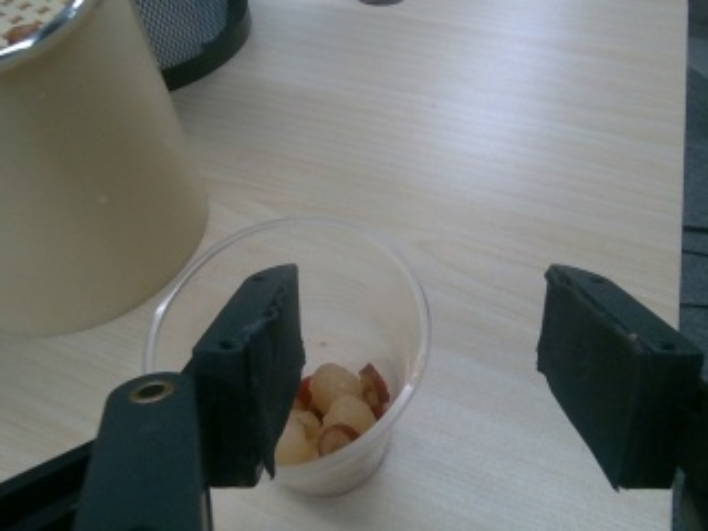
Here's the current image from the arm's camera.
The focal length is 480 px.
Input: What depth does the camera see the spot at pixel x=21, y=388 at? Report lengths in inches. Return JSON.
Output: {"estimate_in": 8.8}
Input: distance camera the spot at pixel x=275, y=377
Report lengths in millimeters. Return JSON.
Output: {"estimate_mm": 84}
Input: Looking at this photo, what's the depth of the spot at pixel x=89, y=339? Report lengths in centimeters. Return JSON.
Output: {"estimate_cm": 23.6}
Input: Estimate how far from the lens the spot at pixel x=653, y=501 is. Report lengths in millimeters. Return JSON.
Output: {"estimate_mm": 174}
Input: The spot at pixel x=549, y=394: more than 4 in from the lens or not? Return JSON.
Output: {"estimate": true}
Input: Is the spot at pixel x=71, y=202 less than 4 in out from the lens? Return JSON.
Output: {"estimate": false}
